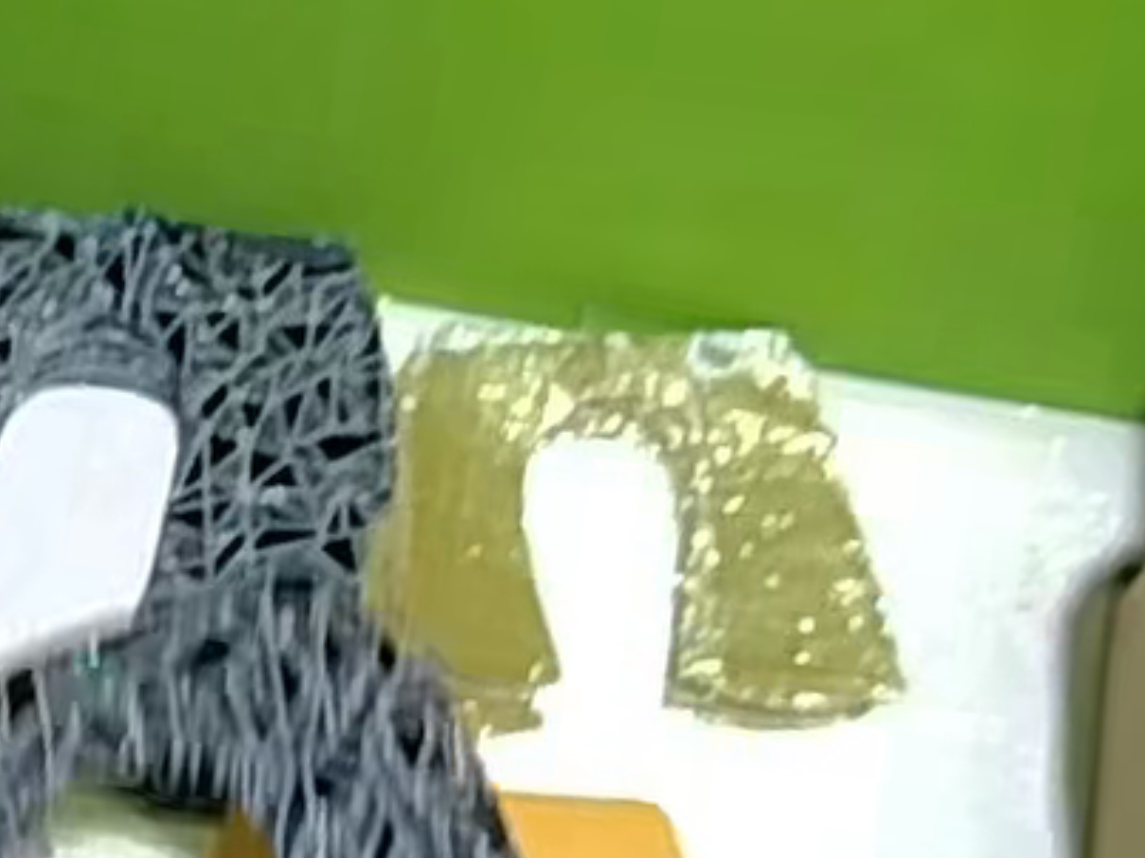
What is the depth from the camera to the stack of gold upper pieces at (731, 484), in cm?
62.9
